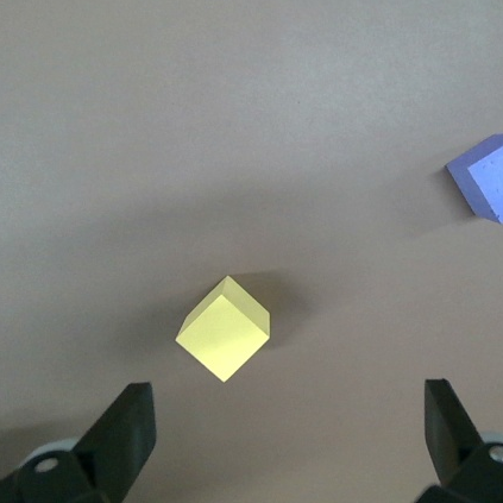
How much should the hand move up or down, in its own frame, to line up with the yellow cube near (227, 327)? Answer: 2.5 inches down.
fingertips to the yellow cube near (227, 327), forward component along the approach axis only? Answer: 9.5 inches.
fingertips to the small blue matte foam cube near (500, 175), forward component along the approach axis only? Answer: 9.9 inches.
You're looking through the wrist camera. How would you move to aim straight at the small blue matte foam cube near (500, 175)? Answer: 6.7 inches to the right / 2.8 inches up.
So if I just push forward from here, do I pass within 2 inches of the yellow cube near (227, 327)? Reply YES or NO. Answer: NO.
